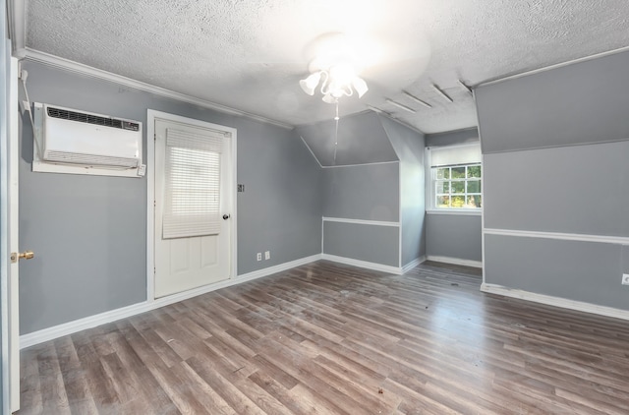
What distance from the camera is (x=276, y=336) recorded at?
2.46 meters

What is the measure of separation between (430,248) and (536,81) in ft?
10.6

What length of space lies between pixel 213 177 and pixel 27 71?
1826 mm

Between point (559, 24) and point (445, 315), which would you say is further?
point (445, 315)

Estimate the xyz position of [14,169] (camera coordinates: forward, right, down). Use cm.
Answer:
(155, -170, -21)

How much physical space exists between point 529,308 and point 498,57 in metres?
2.63

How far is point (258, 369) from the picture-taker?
2018mm

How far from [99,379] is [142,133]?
7.32ft

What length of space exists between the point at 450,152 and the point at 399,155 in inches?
51.4

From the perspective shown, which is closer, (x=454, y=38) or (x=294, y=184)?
(x=454, y=38)

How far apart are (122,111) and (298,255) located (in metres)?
3.17

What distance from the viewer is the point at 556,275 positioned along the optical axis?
10.3 ft

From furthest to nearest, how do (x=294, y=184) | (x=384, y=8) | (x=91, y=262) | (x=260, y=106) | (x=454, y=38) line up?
1. (x=294, y=184)
2. (x=260, y=106)
3. (x=91, y=262)
4. (x=454, y=38)
5. (x=384, y=8)

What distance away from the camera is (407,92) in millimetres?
3051

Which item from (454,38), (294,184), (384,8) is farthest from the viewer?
(294,184)

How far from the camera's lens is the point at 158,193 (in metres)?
3.05

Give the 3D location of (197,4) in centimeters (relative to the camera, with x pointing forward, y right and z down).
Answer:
(169, -72, -125)

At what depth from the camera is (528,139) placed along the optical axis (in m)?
3.19

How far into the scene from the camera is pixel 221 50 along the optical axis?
7.21 feet

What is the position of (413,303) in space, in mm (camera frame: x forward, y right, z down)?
(3176, 1147, 1113)

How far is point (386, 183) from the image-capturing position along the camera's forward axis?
447 centimetres

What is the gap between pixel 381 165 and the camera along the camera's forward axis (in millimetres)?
4516

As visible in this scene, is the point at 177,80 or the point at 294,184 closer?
the point at 177,80
